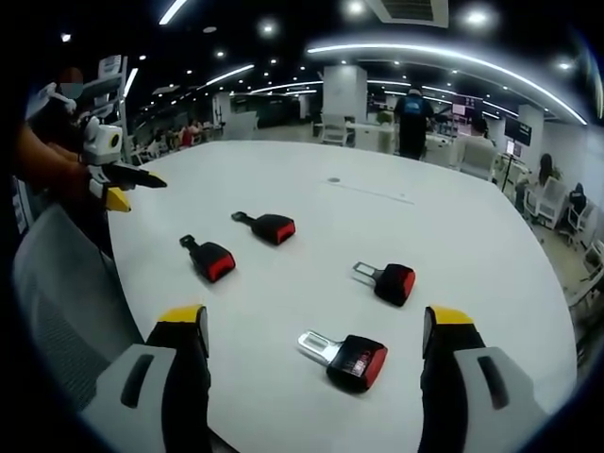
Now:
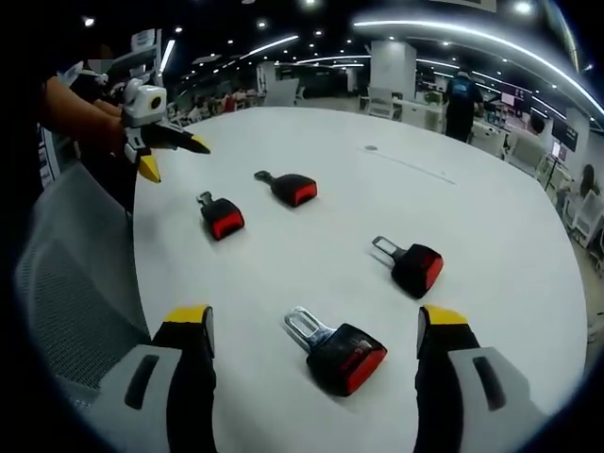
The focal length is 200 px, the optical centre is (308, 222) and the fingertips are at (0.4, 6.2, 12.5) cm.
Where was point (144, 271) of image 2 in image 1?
[141, 313]
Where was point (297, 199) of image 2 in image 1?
[279, 238]
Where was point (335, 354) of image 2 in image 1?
[348, 361]
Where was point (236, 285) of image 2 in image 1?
[243, 320]
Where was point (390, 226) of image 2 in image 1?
[364, 251]
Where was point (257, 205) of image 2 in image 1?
[241, 246]
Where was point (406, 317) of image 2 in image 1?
[394, 324]
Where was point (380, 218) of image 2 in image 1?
[354, 245]
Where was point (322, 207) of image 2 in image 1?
[301, 242]
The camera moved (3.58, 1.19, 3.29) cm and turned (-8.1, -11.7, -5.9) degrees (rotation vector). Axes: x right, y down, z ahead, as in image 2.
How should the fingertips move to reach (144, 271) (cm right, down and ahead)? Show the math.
Match in image 1: (141, 313)
Lens distortion: too large to triangulate
Estimated depth ≈ 20.7 cm
Right of the camera ≈ -23.4 cm
Down from the camera ≈ 7.0 cm
Offset = (right, down, depth) − fingertips = (-23.4, 7.0, 20.7) − (0.4, 6.2, 12.5) = (-23.8, 0.8, 8.2) cm
Between the fingers? no
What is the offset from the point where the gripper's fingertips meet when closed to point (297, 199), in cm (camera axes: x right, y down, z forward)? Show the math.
Match in image 1: (279, 238)
Lens distortion: small
Corrected for the turn = (279, 238) rotated by (8.1, 11.7, 5.9) degrees = (320, 209)
Shift in x = 320 − 297 = 23 px
Pixels from centre = 320 − 308 = 12 px
Depth = (focal length × move right − pixels from centre × move ahead) ÷ shift = (200 × 3.58 − 12 × 3.29) ÷ 23 = (716 − 39.48) ÷ 23 = 676.52 ÷ 23 = 29.4 cm
Right of the camera = (x − centre x) × depth ÷ focal length = (297 − 308) × 29.4 ÷ 200 = -1.6 cm
Down from the camera = (y − centre y) × depth ÷ focal length = (199 − 222) × 29.4 ÷ 200 = -3.4 cm
Offset = (right, down, depth) − fingertips = (-1.6, -3.4, 29.4) − (0.4, 6.2, 12.5) = (-2.0, -9.6, 16.9) cm
Between the fingers? no
